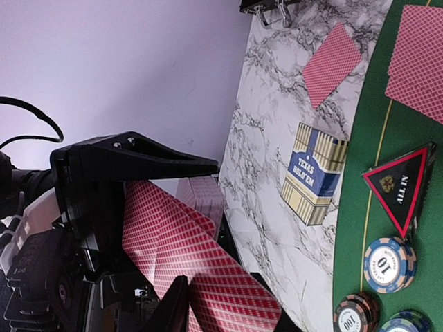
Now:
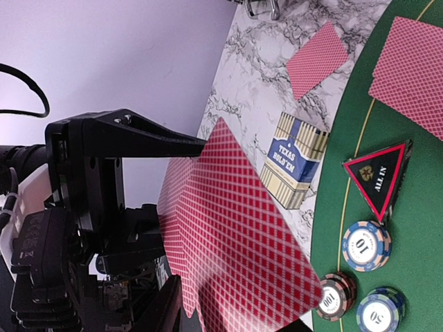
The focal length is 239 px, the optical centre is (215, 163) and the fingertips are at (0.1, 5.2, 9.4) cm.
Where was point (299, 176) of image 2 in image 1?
[318, 190]
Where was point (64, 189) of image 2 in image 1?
[70, 211]
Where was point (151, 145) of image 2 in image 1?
[147, 168]
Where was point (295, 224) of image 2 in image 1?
[318, 240]
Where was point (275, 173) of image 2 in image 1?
[296, 187]
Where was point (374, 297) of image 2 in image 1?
[397, 321]
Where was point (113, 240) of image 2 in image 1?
[122, 260]
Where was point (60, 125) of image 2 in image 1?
[63, 151]
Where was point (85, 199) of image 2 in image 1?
[89, 221]
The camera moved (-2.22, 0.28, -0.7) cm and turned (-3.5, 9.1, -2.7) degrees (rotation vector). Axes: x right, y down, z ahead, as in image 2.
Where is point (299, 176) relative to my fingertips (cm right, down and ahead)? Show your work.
In image 1: (318, 190)
Lens distortion: too large to triangulate
Depth by eye ~ 22.7 cm
Right of the camera ~ 8.3 cm
Down from the camera ~ 1.3 cm
From the fingertips = (right, down, depth) - fingertips = (8.3, 1.3, 22.7) - (0.1, 5.2, 9.4) = (8.2, -3.9, 13.3) cm
Between the fingers? no
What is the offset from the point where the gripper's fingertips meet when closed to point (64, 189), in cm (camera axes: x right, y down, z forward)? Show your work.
In image 1: (70, 211)
Lens distortion: significant, but it mostly cancels in the depth
Corrected for the turn = (70, 211) rotated by (3.5, -9.1, 2.7) degrees = (12, 192)
Shift in x = 12 - 64 = -52 px
Pixels from centre = 12 - 215 = -203 px
Depth = (focal length * move right - pixels from centre * move ahead) / shift = (239 * (-2.22) - (-203) * (-0.7)) / (-52) = (-530.58 - 142.1) / (-52) = -672.68 / (-52) = 12.9 cm
Right of the camera ~ -9.6 cm
Down from the camera ~ 1.6 cm
From the fingertips = (right, down, depth) - fingertips = (-9.6, 1.6, 12.9) - (0.1, 5.2, 9.4) = (-9.7, -3.6, 3.5) cm
Between the fingers? no
